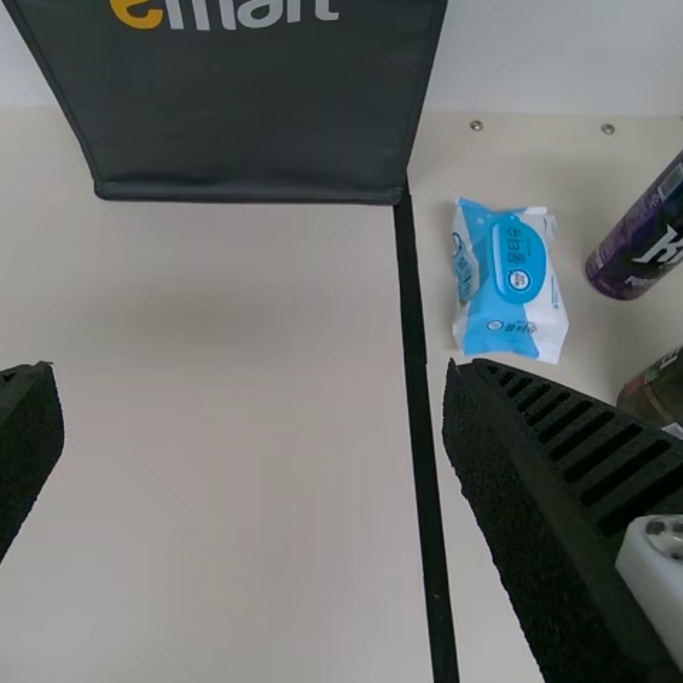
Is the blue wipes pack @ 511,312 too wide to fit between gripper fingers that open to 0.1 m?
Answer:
No
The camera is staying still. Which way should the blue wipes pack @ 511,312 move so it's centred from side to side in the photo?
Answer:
left
